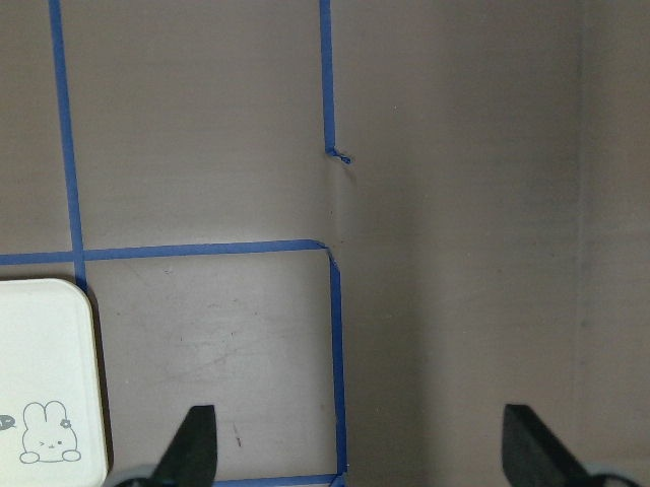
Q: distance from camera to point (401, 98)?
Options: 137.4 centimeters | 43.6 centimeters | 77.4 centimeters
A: 43.6 centimeters
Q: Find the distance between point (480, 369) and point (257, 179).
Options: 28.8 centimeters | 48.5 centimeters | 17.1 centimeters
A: 28.8 centimeters
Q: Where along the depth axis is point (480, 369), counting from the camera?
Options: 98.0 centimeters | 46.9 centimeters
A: 46.9 centimeters
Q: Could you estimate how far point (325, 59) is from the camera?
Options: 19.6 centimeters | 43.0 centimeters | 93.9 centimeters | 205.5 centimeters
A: 43.0 centimeters
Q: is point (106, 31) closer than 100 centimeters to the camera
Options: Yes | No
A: Yes
